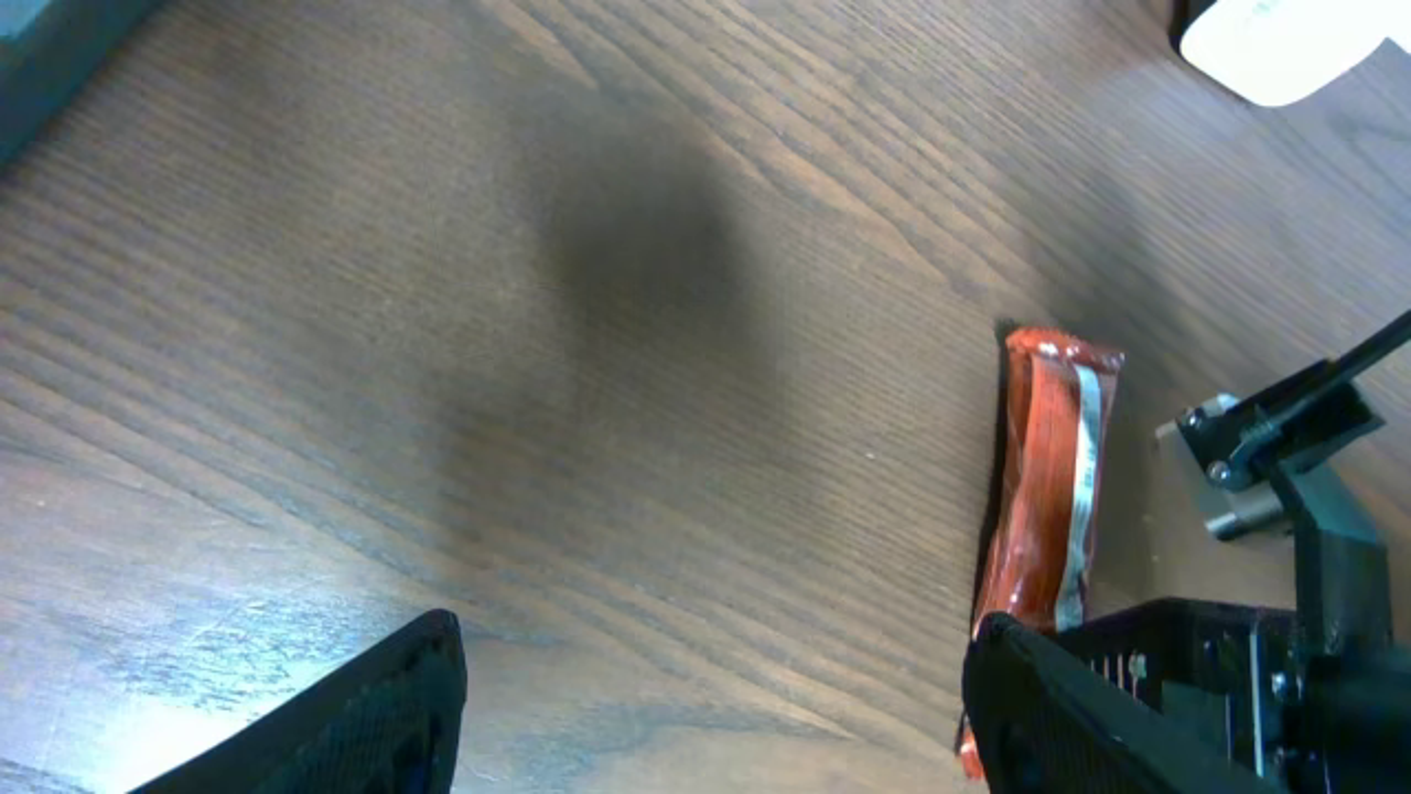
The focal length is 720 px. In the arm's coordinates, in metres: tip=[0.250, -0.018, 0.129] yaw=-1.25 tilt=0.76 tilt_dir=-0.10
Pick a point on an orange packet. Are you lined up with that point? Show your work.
Orange packet: pixel (1061, 395)
Going straight down, the gripper lands at: (541, 598)
Gap right in the image ≈ 0.200 m
Gap up in the image ≈ 0.078 m
Image right, in the arm's axes = (cos(yaw), sin(yaw)) = (cos(-1.25), sin(-1.25)) = (0.315, -0.949)
Image up, in the arm's axes = (-sin(yaw), cos(yaw)) = (0.949, 0.315)
Move = gap right × image right + gap up × image up = 0.200 × (0.315, -0.949) + 0.078 × (0.949, 0.315) = (0.137, -0.165) m
Goal = tip + move = (0.250, -0.018) + (0.137, -0.165) = (0.387, -0.183) m
Length of the move = √(0.137² + (-0.165)²) = 0.214 m
Lined up (within 0.02 m)? 0.214 ≥ 0.02, so no
